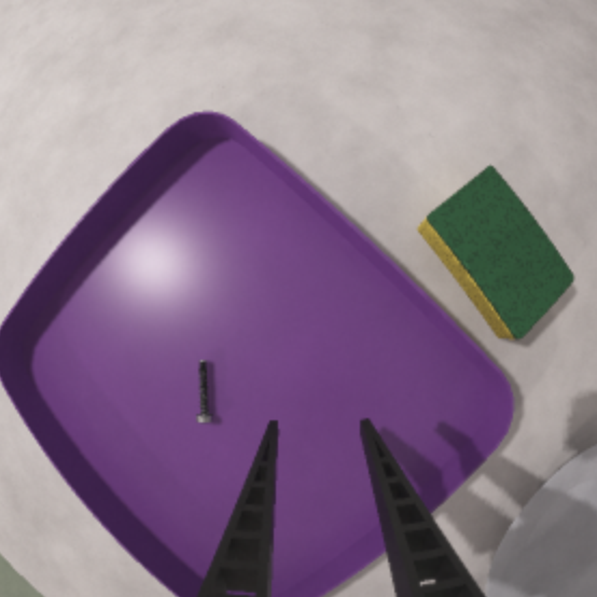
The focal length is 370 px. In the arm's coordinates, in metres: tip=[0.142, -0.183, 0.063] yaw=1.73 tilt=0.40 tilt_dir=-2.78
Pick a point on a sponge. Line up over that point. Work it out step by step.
Sponge: at (498, 253)
Where the gripper would land: (321, 393)
Gap right in the picture ≈ 0.112 m
Gap up in the picture ≈ 0.085 m
Picture right, in the arm's axes = (cos(yaw), sin(yaw)) = (cos(1.73), sin(1.73)) = (-0.159, 0.987)
Picture up, in the arm's axes = (-sin(yaw), cos(yaw)) = (-0.987, -0.159)
Move = gap right × picture right + gap up × picture up = 0.112 × (-0.159, 0.987) + 0.085 × (-0.987, -0.159) = (-0.102, 0.097) m
New position = tip + move = (0.142, -0.183) + (-0.102, 0.097) = (0.040, -0.086) m
Distance to move = √((-0.102)² + 0.097²) = 0.141 m
Lined up before the move (within 0.02 m)? 0.141 ≥ 0.02, so no
